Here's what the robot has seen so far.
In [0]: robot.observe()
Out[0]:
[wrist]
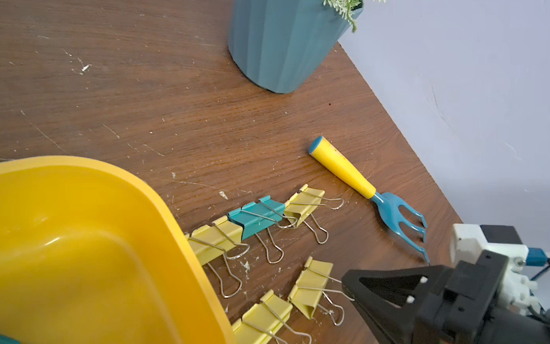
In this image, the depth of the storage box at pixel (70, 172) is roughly six inches.
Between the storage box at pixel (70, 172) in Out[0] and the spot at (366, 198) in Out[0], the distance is twelve inches.
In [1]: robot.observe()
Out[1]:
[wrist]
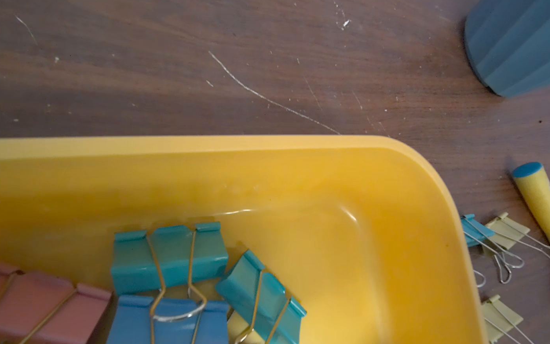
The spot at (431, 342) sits six inches from the camera.
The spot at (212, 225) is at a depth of six inches.
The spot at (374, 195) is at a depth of seven inches.
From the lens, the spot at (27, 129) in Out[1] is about five inches away.
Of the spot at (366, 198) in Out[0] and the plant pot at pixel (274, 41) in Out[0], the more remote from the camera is the spot at (366, 198) in Out[0].
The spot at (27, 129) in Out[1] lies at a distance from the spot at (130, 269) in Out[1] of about three inches.
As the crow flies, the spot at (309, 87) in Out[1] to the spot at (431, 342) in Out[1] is seven inches.
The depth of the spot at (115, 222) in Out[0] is seven inches.
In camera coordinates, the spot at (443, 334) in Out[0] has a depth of five inches.
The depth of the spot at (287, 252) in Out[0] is ten inches.
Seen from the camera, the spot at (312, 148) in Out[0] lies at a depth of thirteen inches.
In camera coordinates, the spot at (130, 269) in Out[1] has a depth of five inches.
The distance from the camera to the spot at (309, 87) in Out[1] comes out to eight inches.
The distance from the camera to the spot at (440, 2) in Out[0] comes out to eighteen inches.
